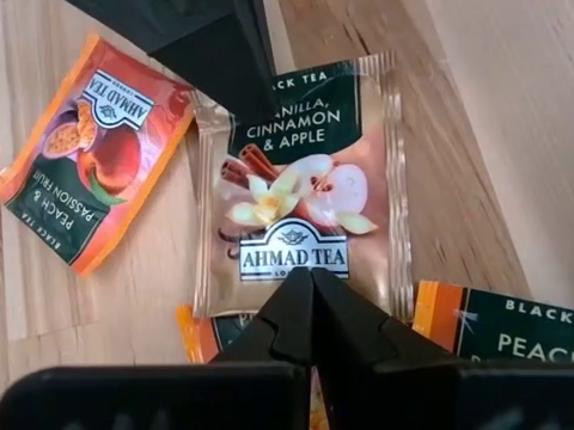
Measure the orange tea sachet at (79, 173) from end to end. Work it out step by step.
True span ~ 7.5 cm
Edges: (37, 233), (153, 70)
Span in the image = sqrt((153 - 37)**2 + (233 - 70)**2) = 200 px
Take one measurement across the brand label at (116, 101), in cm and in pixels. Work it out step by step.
True span ~ 1.8 cm
Edges: (102, 126), (126, 85)
Span in the image = sqrt((126 - 102)**2 + (126 - 85)**2) = 48 px
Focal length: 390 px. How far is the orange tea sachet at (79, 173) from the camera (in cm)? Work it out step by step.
Distance = focal length * true span / span in the image = 390 * 7.5 / 200 = 14.6 cm
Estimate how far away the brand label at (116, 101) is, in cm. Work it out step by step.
Distance = focal length * true span / span in the image = 390 * 1.8 / 48 = 14.6 cm
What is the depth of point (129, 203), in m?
0.136
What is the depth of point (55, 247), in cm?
14.1
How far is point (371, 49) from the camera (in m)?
0.120
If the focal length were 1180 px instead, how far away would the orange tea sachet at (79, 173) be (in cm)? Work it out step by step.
Distance = focal length * true span / span in the image = 1180 * 7.5 / 200 = 44.2 cm
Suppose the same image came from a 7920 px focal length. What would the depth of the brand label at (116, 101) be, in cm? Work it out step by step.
Distance = focal length * true span / span in the image = 7920 * 1.8 / 48 = 297.0 cm
